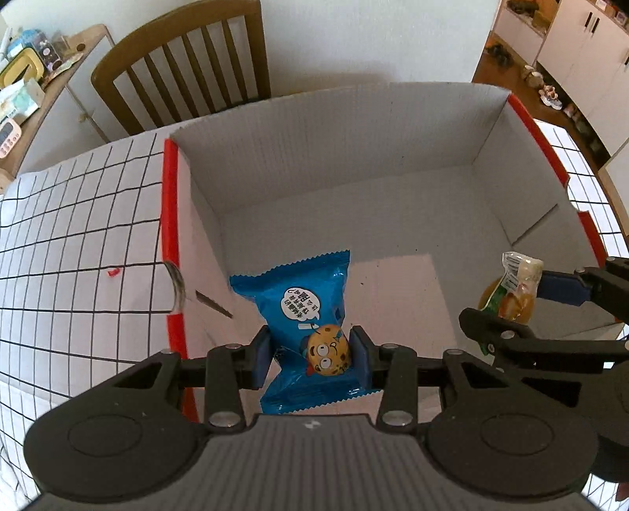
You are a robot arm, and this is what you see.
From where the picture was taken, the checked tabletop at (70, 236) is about 26.9 centimeters away.
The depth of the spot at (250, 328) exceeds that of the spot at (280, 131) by 3.7 centimeters.
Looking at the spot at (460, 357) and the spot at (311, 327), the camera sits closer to the spot at (460, 357).
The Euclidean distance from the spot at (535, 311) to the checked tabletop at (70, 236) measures 51.2 centimeters.
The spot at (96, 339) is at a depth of 22.7 centimeters.
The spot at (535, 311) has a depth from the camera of 21.3 centimeters.
